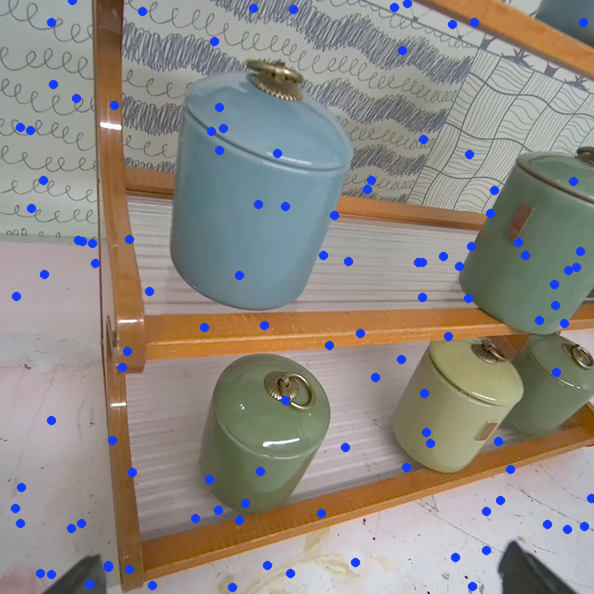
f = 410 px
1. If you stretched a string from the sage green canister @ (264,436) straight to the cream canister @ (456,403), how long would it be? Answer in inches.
6.2
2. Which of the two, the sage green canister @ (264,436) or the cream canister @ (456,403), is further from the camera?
cream canister
